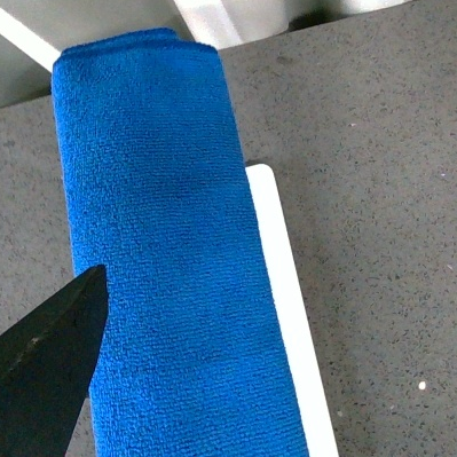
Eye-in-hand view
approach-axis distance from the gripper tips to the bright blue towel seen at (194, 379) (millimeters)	68
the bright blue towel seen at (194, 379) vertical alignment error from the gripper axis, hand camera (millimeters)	down 122
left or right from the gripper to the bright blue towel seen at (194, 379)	left
